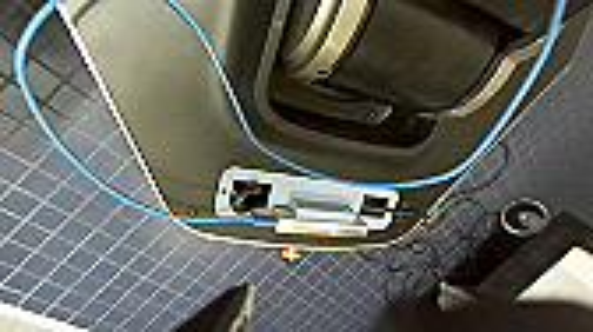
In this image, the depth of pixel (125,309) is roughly 29.2 inches.
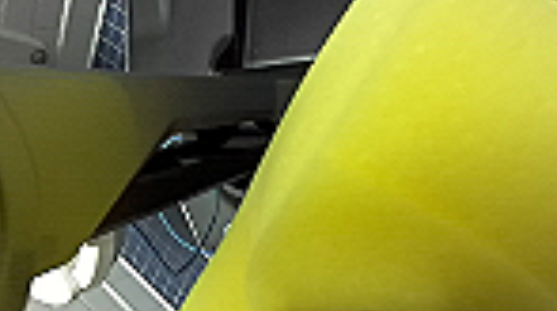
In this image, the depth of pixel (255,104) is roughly 9.5 inches.
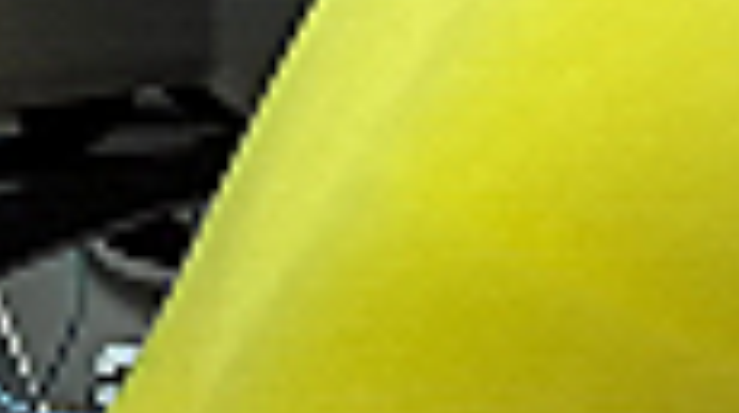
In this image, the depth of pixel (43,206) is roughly 8.6 inches.
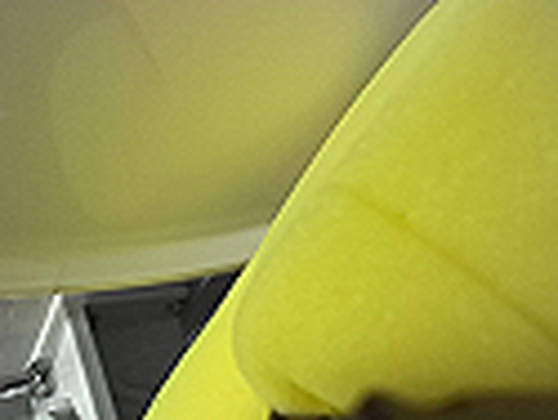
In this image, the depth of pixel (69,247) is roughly 6.9 inches.
